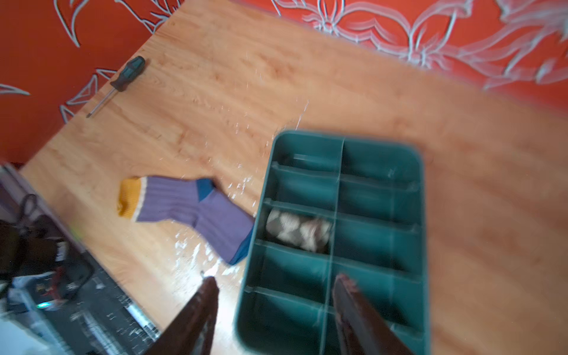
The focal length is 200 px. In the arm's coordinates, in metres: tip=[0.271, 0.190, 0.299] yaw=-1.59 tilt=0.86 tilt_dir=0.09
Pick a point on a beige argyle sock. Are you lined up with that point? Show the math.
Beige argyle sock: at (298, 230)
Spot straight below the gripper: (296, 266)
Gap right in the image: about 0.007 m
Gap up in the image: about 0.049 m
Image right, in the arm's axes = (cos(yaw), sin(yaw)) = (cos(-1.59), sin(-1.59)) = (-0.019, -1.000)
Image up, in the arm's axes = (-sin(yaw), cos(yaw)) = (1.000, -0.019)
Move = gap right * image right + gap up * image up = 0.007 * (-0.019, -1.000) + 0.049 * (1.000, -0.019) = (0.049, -0.008) m
New position = tip + move = (0.271, 0.190) + (0.049, -0.008) = (0.320, 0.182) m
Length of the move = sqrt(0.049^2 + (-0.008)^2) = 0.050 m
Lined up (within 0.02 m)? 0.050 >= 0.02, so no
